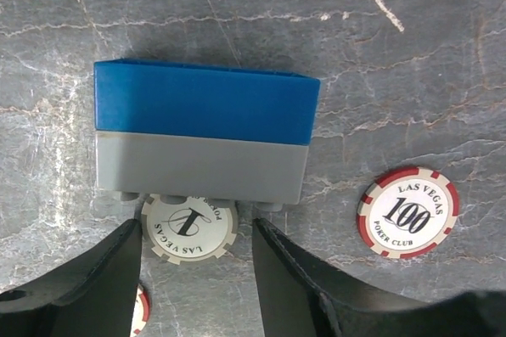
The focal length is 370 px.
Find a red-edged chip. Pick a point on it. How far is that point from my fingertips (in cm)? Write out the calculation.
Where the fingertips would meet: at (197, 226), depth ≈ 14.9 cm
Red-edged chip: at (407, 210), depth ≈ 14.8 cm
Forward = object depth − fingertip depth = 14.8 − 14.9 = -0.1 cm
Right of the fingertips ≈ 8.5 cm
Down from the fingertips ≈ -0.6 cm
Straight-line distance = √(forward² + right² + down²) = √((-0.1)² + 8.5² + (-0.6)²) = 8.5 cm
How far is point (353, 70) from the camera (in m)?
0.131
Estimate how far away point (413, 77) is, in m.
0.132
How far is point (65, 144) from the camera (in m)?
0.142
